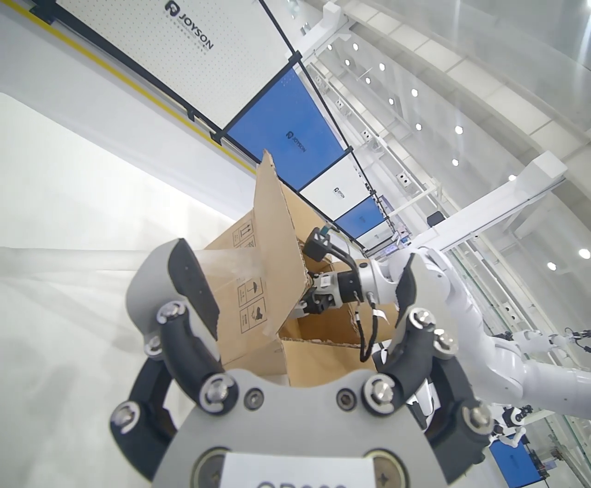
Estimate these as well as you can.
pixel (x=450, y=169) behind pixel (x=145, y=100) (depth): 4.94 metres
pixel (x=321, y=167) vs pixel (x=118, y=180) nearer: pixel (x=118, y=180)
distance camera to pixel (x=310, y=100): 2.33 metres
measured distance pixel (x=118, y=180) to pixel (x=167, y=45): 1.99 metres
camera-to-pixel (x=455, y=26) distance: 4.96 metres
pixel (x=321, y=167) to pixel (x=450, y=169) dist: 5.60 metres
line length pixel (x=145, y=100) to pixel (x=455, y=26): 7.48 metres
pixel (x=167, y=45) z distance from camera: 1.59 metres
